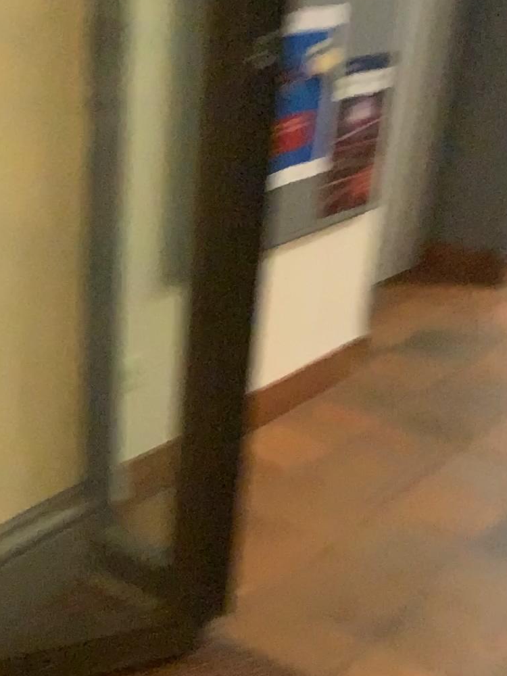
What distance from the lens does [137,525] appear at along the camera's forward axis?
2.39 meters

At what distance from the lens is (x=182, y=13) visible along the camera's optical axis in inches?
67.2

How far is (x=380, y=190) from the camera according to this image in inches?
138

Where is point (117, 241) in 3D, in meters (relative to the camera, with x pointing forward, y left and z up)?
(1.78, 0.22, 0.16)

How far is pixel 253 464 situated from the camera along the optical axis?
291 cm

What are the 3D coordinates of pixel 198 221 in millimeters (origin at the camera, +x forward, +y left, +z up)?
(1793, 91, 190)

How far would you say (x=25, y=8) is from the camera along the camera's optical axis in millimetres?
1844

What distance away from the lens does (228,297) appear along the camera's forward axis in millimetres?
1899

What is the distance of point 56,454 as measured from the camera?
2.27 metres

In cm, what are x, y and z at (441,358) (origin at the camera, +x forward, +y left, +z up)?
(374, -64, -7)

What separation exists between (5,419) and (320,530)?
907 mm

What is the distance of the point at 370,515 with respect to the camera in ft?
8.95

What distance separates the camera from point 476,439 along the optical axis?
3.19m
